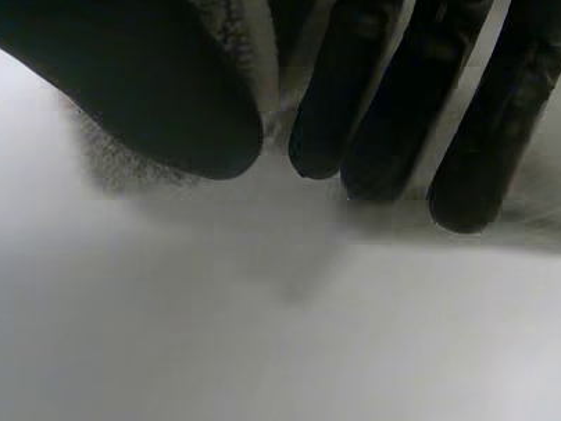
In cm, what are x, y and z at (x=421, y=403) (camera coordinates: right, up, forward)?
(8.1, -11.1, 30.9)

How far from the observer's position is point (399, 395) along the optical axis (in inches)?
12.14

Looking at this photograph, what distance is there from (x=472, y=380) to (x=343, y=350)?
81 millimetres

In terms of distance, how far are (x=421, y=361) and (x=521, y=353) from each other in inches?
2.65

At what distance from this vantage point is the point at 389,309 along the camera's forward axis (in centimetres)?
31.9

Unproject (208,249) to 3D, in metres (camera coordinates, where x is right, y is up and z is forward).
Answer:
(-0.039, -0.022, 0.306)

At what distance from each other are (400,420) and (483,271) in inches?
4.13

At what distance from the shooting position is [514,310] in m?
0.335

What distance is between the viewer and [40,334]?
283 millimetres

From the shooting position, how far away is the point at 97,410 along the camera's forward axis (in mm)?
279

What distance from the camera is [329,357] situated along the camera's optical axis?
30.6 cm

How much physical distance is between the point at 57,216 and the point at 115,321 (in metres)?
0.065

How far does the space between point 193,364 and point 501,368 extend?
0.183 metres

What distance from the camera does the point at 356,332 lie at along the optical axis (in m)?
0.312

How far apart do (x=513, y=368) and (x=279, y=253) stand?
15.9 cm

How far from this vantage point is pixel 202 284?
30.2 cm

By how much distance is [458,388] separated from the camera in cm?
31.5

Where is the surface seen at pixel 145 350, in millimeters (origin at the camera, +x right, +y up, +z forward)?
(-71, -74, 289)
